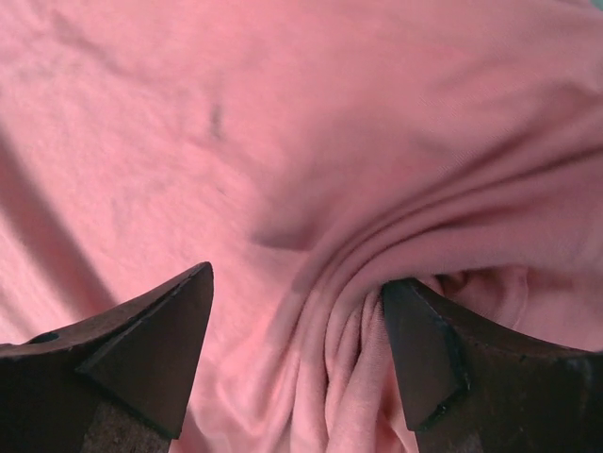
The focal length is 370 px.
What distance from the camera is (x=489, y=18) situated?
0.105 meters

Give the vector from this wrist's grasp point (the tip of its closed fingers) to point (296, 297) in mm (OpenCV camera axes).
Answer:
(0, 12, 8)

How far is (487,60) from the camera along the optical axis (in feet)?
0.360

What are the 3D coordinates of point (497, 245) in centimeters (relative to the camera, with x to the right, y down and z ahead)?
(5.8, 0.7, 11.4)

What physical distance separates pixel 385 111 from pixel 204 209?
0.292ft

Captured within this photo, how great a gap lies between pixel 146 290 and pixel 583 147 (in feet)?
0.663

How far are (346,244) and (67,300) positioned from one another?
0.192m

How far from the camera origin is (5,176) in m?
0.195

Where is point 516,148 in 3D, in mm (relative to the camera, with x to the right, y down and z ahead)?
(62, -23, 110)

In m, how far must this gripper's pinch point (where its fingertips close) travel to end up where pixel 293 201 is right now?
0.028

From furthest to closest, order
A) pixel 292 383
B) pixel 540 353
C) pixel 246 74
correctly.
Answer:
1. pixel 292 383
2. pixel 246 74
3. pixel 540 353

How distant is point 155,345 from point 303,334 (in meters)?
0.076

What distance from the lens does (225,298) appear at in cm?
18.6

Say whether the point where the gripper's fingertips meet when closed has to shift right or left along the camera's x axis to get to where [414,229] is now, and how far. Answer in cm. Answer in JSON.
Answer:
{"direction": "right", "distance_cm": 4.0}

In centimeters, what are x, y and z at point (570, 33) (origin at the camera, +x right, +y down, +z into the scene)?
(7.2, -5.3, 10.2)

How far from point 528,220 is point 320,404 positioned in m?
0.111

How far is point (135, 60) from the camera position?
5.67 inches

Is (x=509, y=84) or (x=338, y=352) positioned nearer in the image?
(x=509, y=84)

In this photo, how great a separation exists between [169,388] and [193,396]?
0.457 ft

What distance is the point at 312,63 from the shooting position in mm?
125

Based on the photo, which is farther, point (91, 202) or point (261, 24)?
point (91, 202)

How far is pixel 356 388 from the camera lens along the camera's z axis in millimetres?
141

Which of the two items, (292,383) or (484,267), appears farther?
(292,383)

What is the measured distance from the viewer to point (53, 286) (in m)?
0.226

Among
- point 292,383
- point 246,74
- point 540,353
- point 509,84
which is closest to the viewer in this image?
point 540,353

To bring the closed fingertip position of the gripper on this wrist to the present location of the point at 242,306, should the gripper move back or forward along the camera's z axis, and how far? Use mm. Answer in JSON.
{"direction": "forward", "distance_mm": 35}

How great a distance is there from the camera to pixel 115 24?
0.459ft
